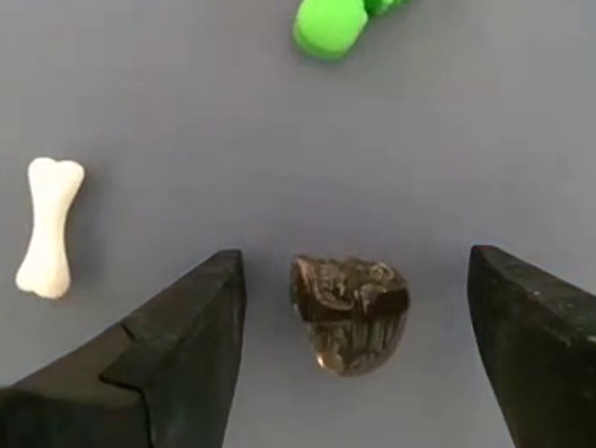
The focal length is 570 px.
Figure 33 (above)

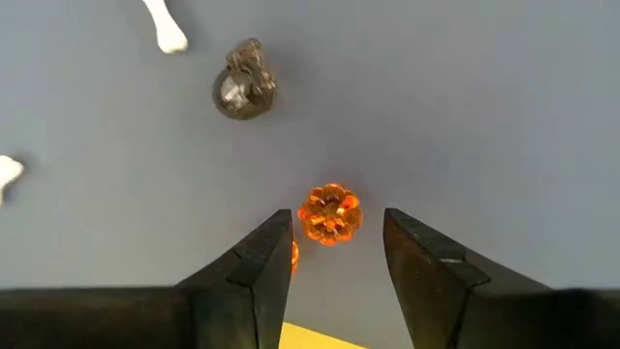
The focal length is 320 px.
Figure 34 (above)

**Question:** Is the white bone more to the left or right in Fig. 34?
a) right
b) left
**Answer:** b

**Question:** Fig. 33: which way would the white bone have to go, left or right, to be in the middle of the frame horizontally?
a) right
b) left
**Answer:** a

